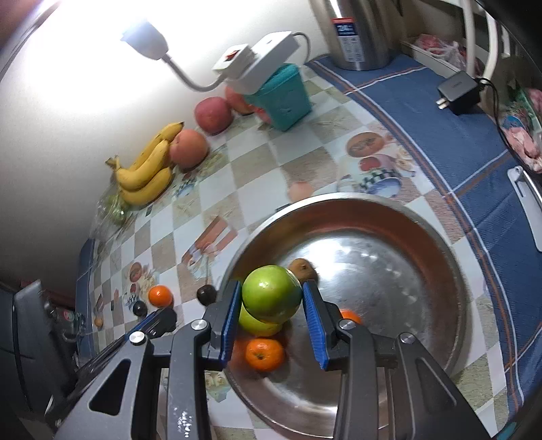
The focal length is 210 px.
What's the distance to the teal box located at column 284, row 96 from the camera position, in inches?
about 9.4 in
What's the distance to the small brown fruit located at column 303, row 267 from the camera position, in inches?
about 7.4 in
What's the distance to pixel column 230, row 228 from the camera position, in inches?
about 10.6 in
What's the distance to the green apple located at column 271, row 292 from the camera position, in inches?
about 4.1 in
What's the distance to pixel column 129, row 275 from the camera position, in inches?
about 14.0 in
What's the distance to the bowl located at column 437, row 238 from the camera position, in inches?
about 5.1 in
